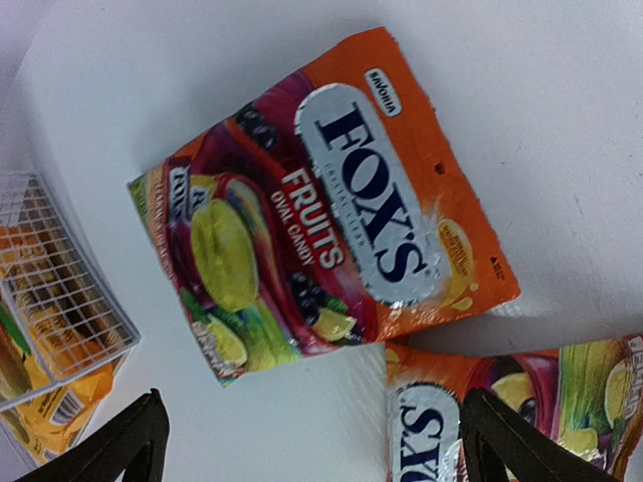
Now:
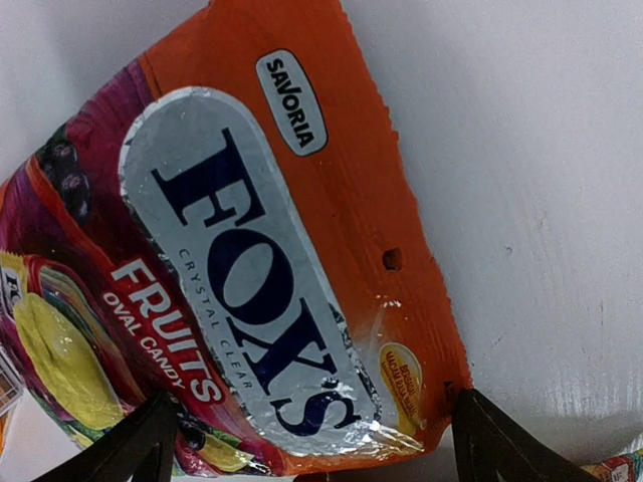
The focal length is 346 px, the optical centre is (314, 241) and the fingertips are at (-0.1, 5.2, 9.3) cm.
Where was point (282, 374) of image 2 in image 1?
[382, 231]
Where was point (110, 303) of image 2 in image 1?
[275, 200]
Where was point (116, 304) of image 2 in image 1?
[279, 200]
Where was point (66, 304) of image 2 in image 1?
[240, 203]
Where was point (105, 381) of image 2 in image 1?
[253, 263]
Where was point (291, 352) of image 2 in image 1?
[388, 216]
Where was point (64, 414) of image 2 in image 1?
[208, 301]
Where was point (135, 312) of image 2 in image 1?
[291, 205]
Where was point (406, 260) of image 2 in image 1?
[448, 170]
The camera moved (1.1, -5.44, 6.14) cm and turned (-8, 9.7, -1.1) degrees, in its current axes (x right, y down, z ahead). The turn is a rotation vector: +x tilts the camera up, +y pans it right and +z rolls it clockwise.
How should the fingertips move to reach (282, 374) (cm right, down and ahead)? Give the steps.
Same point in image 1: (382, 231)
Lens distortion: small
With the camera's turn undone = (382, 231) rotated by (8, -9.7, 1.1) degrees = (324, 183)
Parallax in y = 183 − 374 = -191 px
Pixels from centre = 183 − 241 = -58 px
Depth = (focal length × move down − pixels from centre × move ahead) ÷ parallax = (346 × (-5.44) − (-58) × 6.14) ÷ (-191) = (-1882.24 − (-356.12)) ÷ (-191) = -1526.12 ÷ (-191) = 8.0 cm
Right of the camera ≈ -0.8 cm
Down from the camera ≈ 3.2 cm
From the fingertips = (right, down, depth) − fingertips = (-0.8, 3.2, 8.0) − (-0.1, 5.2, 9.3) = (-0.7, -2.0, -1.3) cm
Between the fingers? no
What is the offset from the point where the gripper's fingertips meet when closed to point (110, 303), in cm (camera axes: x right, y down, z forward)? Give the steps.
Same point in image 1: (275, 200)
Lens distortion: noticeable, but triangulation still works here
With the camera's turn undone = (275, 200) rotated by (8, -9.7, 1.1) degrees = (213, 146)
Parallax in y = 146 − 303 = -157 px
Pixels from centre = 146 − 241 = -95 px
Depth = (focal length × move down − pixels from centre × move ahead) ÷ parallax = (346 × (-5.44) − (-95) × 6.14) ÷ (-157) = (-1882.24 − (-583.3)) ÷ (-157) = -1298.94 ÷ (-157) = 8.3 cm
Right of the camera ≈ -5.6 cm
Down from the camera ≈ 1.7 cm
From the fingertips = (right, down, depth) − fingertips = (-5.6, 1.7, 8.3) − (-0.1, 5.2, 9.3) = (-5.5, -3.5, -1.0) cm
Between the fingers? no
